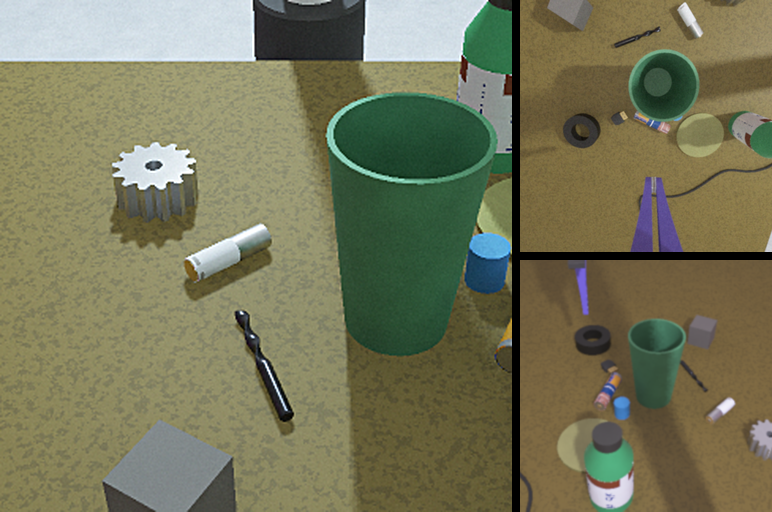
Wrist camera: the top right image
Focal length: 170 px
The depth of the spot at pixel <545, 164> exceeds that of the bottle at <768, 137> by 11.8 cm.
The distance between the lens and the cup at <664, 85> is 28.1 cm.
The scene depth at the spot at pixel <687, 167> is 33.2 cm.
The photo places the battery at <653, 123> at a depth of 28.7 cm.
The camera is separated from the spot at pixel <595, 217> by 37.3 cm.
